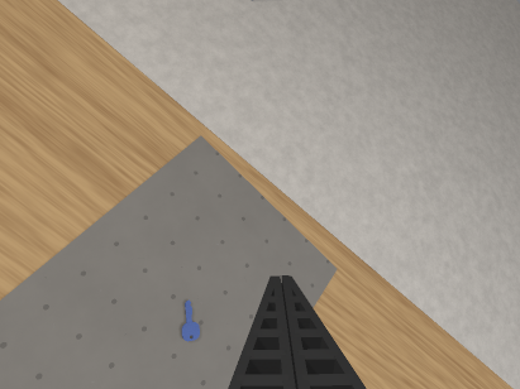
How far are the spot at pixel (159, 330) and the key seen at (190, 324) from each other?
A. 3 cm
B. 8 cm
C. 13 cm
D. 5 cm
A

In this picture, how far from the camera is the key seen at (190, 324)?
A. 38 cm
B. 66 cm
A

Guess how far the spot at pixel (336, 273) is from the lens.
A. 34 cm
B. 49 cm
B

At what distance from the camera does the spot at pixel (118, 307) appear?
A. 36 cm
B. 17 cm
A

What's the distance from my viewpoint to the spot at pixel (218, 226)?
A. 77 cm
B. 14 cm
C. 44 cm
D. 25 cm
C

So which is further, the spot at pixel (329, 80) or the spot at pixel (159, 330)?
A. the spot at pixel (329, 80)
B. the spot at pixel (159, 330)
A

